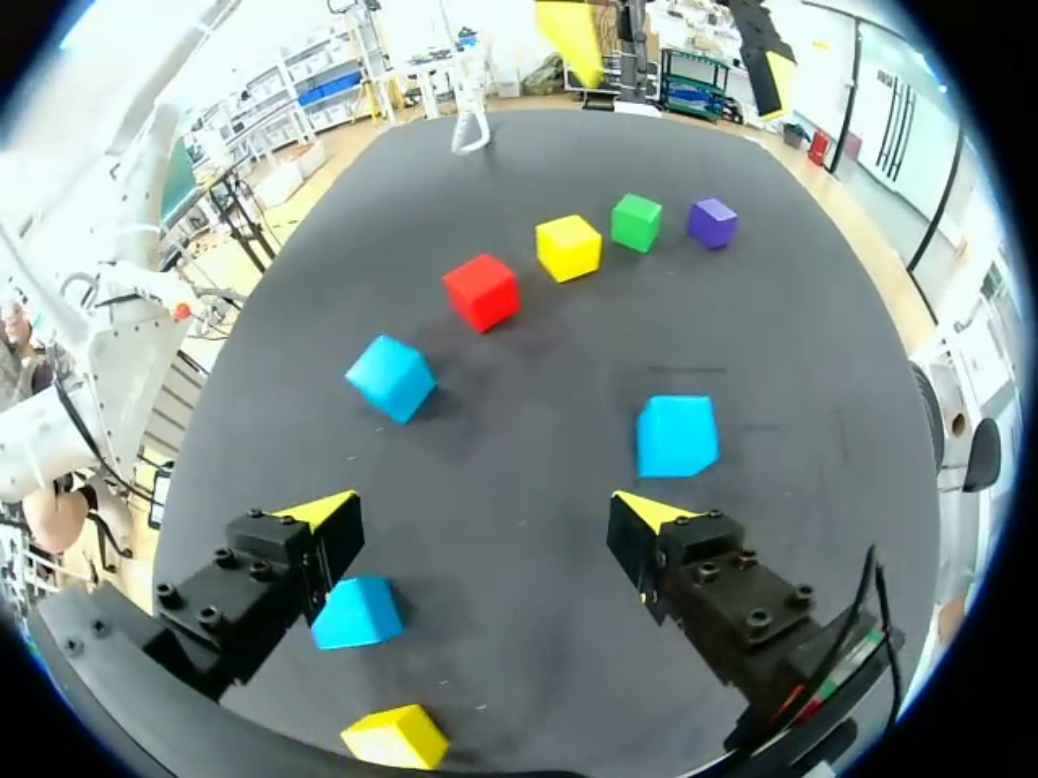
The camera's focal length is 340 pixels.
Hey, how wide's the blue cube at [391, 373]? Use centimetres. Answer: 4.1
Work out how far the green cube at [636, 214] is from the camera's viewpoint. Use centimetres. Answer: 21.0
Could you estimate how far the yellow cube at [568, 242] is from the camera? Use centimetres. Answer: 19.9
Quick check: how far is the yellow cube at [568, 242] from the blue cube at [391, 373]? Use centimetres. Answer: 13.2
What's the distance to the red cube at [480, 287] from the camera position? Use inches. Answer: 7.3
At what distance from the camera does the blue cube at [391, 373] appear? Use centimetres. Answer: 16.3
